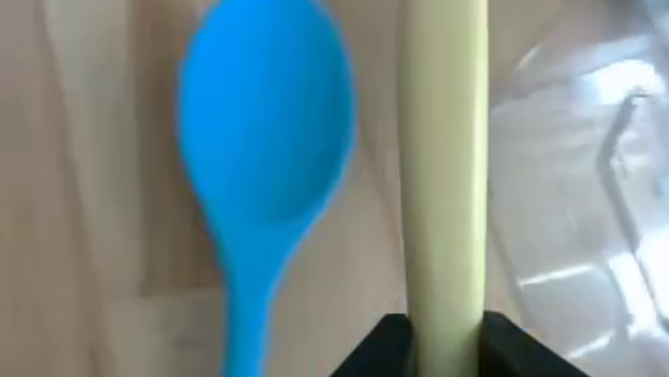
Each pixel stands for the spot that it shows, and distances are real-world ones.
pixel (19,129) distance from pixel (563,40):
227 mm.
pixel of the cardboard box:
Not found.
